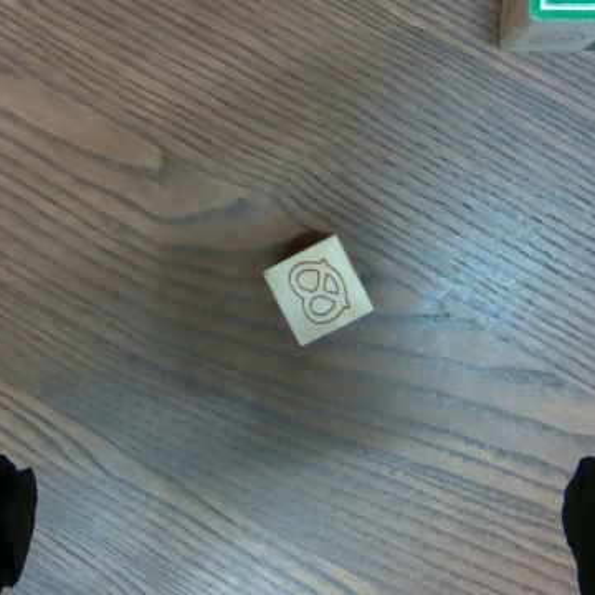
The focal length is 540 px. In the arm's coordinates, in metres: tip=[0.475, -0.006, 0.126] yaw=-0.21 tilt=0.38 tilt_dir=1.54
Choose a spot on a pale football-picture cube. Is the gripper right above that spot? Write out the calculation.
Pale football-picture cube: pixel (316, 286)
Spot straight below the gripper: (299, 353)
Offset right in the image ~ 0.007 m
Offset up in the image ~ 0.030 m
Image right, in the arm's axes = (cos(yaw), sin(yaw)) = (cos(-0.21), sin(-0.21)) = (0.978, -0.208)
Image up, in the arm's axes = (-sin(yaw), cos(yaw)) = (0.208, 0.978)
Move = offset right * image right + offset up * image up = 0.007 * (0.978, -0.208) + 0.030 * (0.208, 0.978) = (0.013, 0.028) m
New position = tip + move = (0.475, -0.006) + (0.013, 0.028) = (0.488, 0.022) m
Length of the move = sqrt(0.013**2 + 0.028**2) = 0.031 m
Lined up (within 0.02 m)? 0.031 >= 0.02, so no
